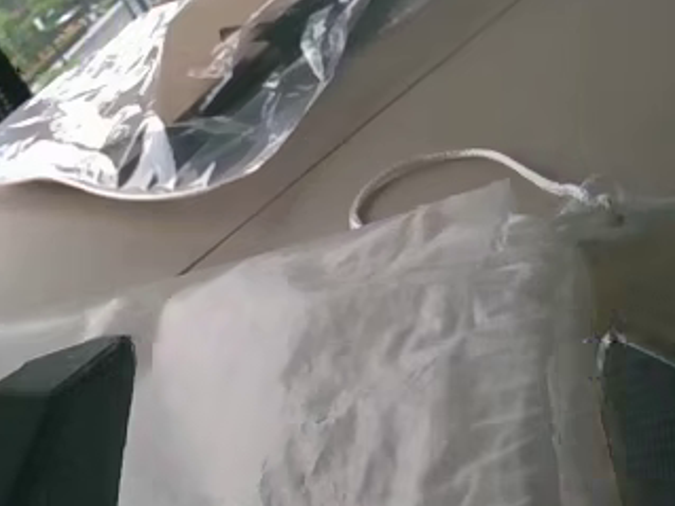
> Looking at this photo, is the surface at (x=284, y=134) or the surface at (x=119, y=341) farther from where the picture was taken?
Probably the surface at (x=284, y=134).
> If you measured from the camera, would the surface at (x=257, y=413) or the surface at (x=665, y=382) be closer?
The surface at (x=665, y=382) sits closer.
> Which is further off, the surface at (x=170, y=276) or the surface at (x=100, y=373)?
The surface at (x=170, y=276), it's more distant.
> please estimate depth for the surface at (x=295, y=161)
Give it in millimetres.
I'd say 292 millimetres.
